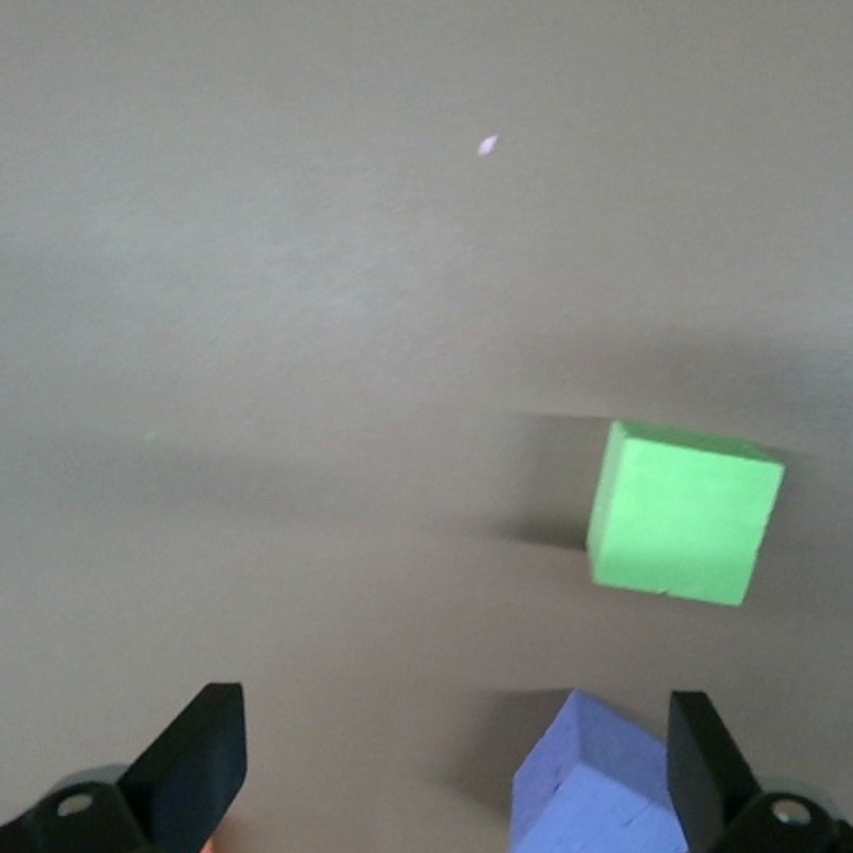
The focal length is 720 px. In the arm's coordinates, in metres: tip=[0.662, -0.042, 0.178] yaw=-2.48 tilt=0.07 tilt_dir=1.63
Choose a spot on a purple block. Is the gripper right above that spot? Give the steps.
Purple block: pixel (595, 827)
Spot straight below the gripper: (497, 528)
Offset right in the picture ≈ 0.042 m
Offset up in the picture ≈ -0.118 m
Picture right, in the arm's axes = (cos(yaw), sin(yaw)) = (cos(-2.48), sin(-2.48)) = (-0.789, -0.614)
Picture up, in the arm's axes = (-sin(yaw), cos(yaw)) = (0.614, -0.789)
Move = offset right · picture right + offset up · picture up = 0.042 · (-0.789, -0.614) + (-0.118) · (0.614, -0.789) = (-0.106, 0.067) m
New position = tip + move = (0.662, -0.042) + (-0.106, 0.067) = (0.556, 0.025) m
Length of the move = √((-0.106)² + 0.067²) = 0.125 m
Lined up (within 0.02 m)? 0.125 ≥ 0.02, so no
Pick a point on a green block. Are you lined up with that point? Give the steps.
Green block: pixel (686, 498)
Spot straight below the gripper: (497, 528)
Offset right in the picture ≈ 0.077 m
Offset up in the picture ≈ 0.027 m
Picture right, in the arm's axes = (cos(yaw), sin(yaw)) = (cos(-2.48), sin(-2.48)) = (-0.789, -0.614)
Picture up, in the arm's axes = (-sin(yaw), cos(yaw)) = (0.614, -0.789)
Move = offset right · picture right + offset up · picture up = 0.077 · (-0.789, -0.614) + 0.027 · (0.614, -0.789) = (-0.044, -0.069) m
New position = tip + move = (0.662, -0.042) + (-0.044, -0.069) = (0.618, -0.111) m
Length of the move = √((-0.044)² + (-0.069)²) = 0.082 m
Lined up (within 0.02 m)? 0.082 ≥ 0.02, so no
